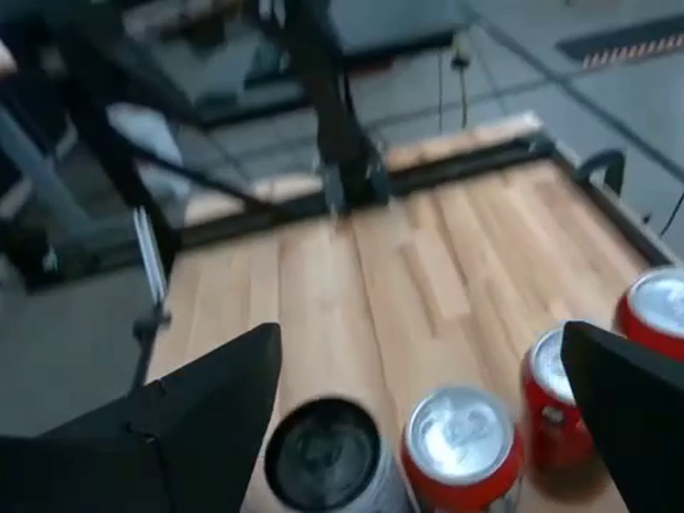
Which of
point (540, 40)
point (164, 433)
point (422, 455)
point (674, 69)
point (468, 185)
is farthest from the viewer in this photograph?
point (540, 40)

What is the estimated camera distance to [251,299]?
747mm

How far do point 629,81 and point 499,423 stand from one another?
3233mm

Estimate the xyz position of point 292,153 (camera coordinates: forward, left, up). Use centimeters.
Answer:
(282.3, 28.8, 62.1)

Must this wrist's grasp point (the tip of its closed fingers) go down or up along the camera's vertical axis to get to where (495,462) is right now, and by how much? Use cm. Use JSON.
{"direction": "down", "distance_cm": 8.0}

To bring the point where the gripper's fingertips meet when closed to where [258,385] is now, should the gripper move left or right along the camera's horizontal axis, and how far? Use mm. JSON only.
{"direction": "left", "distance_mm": 37}

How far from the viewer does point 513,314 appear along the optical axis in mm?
599

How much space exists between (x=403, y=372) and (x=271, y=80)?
0.964m

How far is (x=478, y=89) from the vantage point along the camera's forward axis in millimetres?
3090

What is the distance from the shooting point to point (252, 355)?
9.0 centimetres

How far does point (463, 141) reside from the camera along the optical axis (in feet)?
3.082

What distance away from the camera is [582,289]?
60.0cm

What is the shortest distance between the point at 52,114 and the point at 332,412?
424.6cm

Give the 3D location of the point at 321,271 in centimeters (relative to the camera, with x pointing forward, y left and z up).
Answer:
(75.6, 3.1, -2.4)

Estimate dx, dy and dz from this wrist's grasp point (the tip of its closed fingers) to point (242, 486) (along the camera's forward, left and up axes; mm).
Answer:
(-20, 39, -24)

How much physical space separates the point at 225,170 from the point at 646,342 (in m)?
2.832

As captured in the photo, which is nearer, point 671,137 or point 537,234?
point 537,234

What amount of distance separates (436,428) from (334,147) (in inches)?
23.49

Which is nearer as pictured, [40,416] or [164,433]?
[164,433]

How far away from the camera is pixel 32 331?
2.237m

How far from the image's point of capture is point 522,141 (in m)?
0.873

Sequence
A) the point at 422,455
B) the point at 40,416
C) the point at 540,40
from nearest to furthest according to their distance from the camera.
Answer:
the point at 422,455 < the point at 40,416 < the point at 540,40

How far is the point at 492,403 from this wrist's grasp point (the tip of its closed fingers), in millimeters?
156

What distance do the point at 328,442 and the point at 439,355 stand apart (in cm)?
39.4

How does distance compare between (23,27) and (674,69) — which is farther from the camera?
(674,69)

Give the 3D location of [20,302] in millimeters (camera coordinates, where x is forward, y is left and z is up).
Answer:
(2426, 1585, -230)

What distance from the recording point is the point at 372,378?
1.909ft
